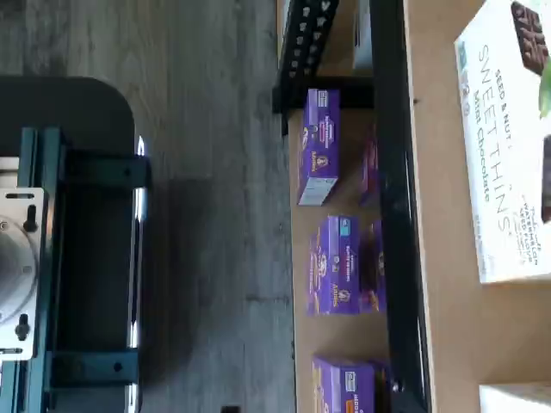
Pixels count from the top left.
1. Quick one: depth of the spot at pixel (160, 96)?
1.056 meters
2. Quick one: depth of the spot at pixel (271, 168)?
1.043 meters
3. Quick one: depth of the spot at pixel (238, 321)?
0.994 meters
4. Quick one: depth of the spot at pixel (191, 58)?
1.073 meters
